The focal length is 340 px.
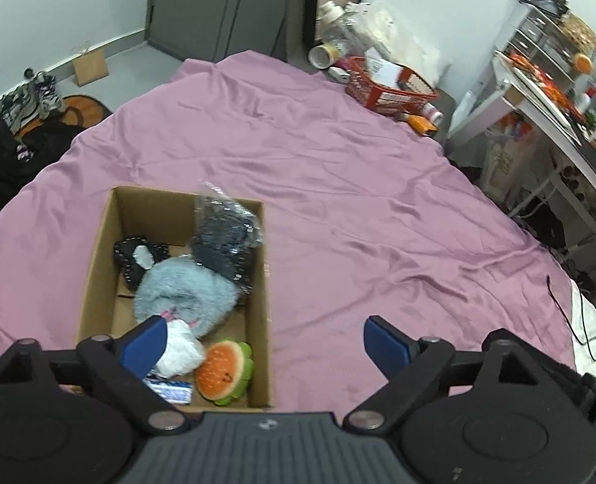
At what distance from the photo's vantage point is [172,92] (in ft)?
1.628

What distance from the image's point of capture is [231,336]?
1.106 feet

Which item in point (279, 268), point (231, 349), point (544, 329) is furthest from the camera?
point (544, 329)

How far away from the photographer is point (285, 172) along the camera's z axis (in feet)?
1.588

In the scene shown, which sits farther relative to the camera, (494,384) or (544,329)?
(544,329)

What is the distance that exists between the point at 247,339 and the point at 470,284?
34.4 centimetres

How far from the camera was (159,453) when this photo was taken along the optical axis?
0.048 m

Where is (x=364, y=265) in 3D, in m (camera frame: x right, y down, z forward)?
(0.086, 0.031, 0.436)

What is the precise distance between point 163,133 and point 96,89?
98.0cm

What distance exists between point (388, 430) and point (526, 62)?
0.941m

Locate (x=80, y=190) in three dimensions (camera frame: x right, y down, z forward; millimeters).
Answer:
(-265, -63, 356)

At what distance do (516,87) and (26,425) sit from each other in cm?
72.0

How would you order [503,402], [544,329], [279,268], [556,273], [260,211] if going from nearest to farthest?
[503,402]
[260,211]
[279,268]
[544,329]
[556,273]

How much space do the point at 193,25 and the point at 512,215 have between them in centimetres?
144.5

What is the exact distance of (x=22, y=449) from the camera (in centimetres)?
3.7

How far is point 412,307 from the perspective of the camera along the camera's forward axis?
1.362 ft

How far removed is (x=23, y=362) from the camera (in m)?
0.068

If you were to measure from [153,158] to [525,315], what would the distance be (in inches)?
26.03

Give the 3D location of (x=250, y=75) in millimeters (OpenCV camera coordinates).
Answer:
(-85, -311, 584)

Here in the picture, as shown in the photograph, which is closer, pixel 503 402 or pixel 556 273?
pixel 503 402

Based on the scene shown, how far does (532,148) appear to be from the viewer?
31.11 inches

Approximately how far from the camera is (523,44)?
63.1 centimetres
